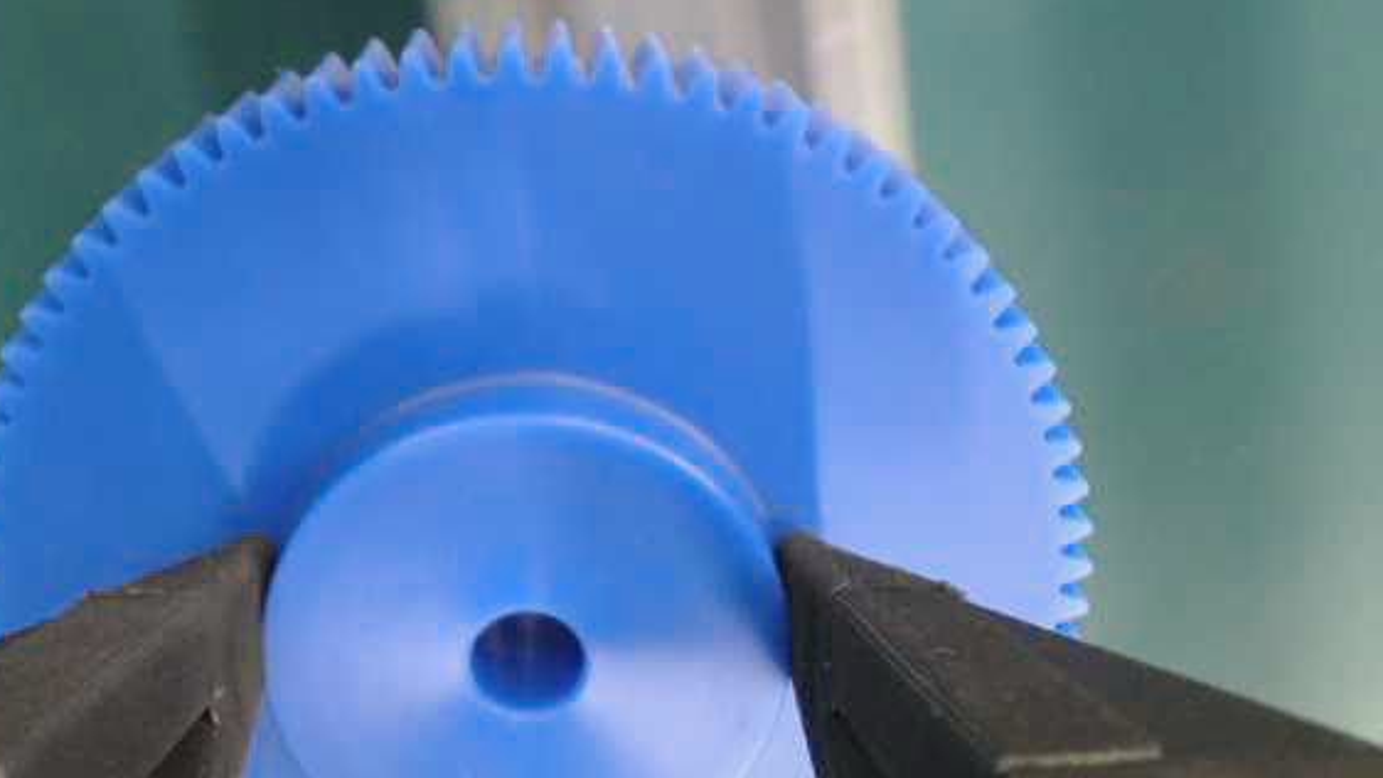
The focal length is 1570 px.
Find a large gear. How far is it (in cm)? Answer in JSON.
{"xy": [515, 333], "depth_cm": 15.8}
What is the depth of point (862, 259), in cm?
15.5
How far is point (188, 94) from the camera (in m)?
0.237
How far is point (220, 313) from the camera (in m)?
0.156
